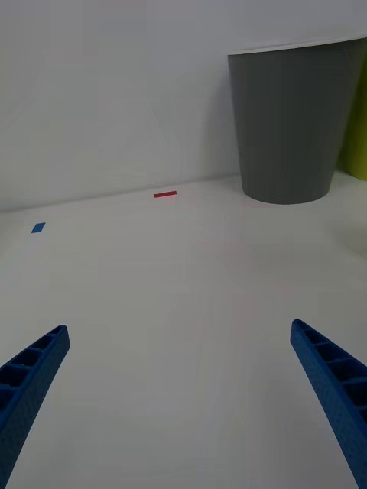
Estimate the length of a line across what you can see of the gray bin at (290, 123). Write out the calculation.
Real span ≈ 22.8 cm
Edge pixels: (296, 48), (313, 199)
Span in pixels = √((313 − 296)² + (199 − 48)²) = 152 px
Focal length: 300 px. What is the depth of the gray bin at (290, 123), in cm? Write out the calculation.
Distance from the camera = focal length × real span / span in pixels = 300 × 22.8 / 152 = 45.0 cm
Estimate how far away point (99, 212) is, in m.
0.568
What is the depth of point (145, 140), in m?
0.577
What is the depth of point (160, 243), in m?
0.445
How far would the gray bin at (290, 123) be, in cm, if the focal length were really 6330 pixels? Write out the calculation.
Distance from the camera = focal length × real span / span in pixels = 6330 × 22.8 / 152 = 949.5 cm
